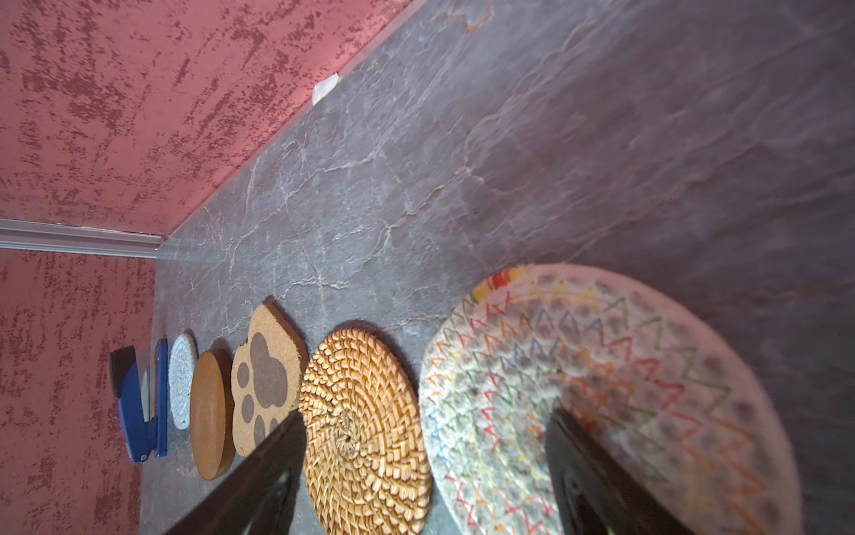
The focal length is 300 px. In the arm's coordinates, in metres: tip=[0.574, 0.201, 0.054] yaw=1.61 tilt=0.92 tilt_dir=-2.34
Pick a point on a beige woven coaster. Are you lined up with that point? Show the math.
Beige woven coaster: pixel (366, 458)
Spot straight below the gripper: (470, 407)
Offset right in the picture ≈ -0.062 m
Offset up in the picture ≈ -0.035 m
Picture right, in the arm's axes = (cos(yaw), sin(yaw)) = (cos(1.61), sin(1.61)) = (-0.039, 0.999)
Picture up, in the arm's axes = (-sin(yaw), cos(yaw)) = (-0.999, -0.039)
Move = offset right × picture right + offset up × picture up = -0.062 × (-0.039, 0.999) + (-0.035) × (-0.999, -0.039) = (0.037, -0.061) m
Target = tip + move = (0.574, 0.201) + (0.037, -0.061) = (0.611, 0.140) m
Length of the move = √(0.037² + (-0.061)²) = 0.071 m
Lined up (within 0.02 m)? 0.071 ≥ 0.02, so no
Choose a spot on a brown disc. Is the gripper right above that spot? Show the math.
Brown disc: pixel (212, 405)
Spot straight below the gripper: (470, 407)
Offset right in the picture ≈ -0.281 m
Offset up in the picture ≈ -0.050 m
Picture right, in the arm's axes = (cos(yaw), sin(yaw)) = (cos(1.61), sin(1.61)) = (-0.039, 0.999)
Picture up, in the arm's axes = (-sin(yaw), cos(yaw)) = (-0.999, -0.039)
Move = offset right × picture right + offset up × picture up = -0.281 × (-0.039, 0.999) + (-0.050) × (-0.999, -0.039) = (0.061, -0.279) m
Target = tip + move = (0.574, 0.201) + (0.061, -0.279) = (0.635, -0.078) m
Length of the move = √(0.061² + (-0.279)²) = 0.286 m
Lined up (within 0.02 m)? 0.286 ≥ 0.02, so no
